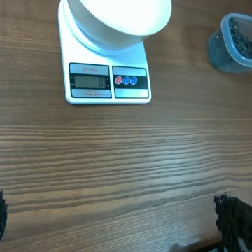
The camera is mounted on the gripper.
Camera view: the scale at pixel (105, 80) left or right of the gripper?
left
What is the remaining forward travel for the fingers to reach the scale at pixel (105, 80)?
about 29.3cm
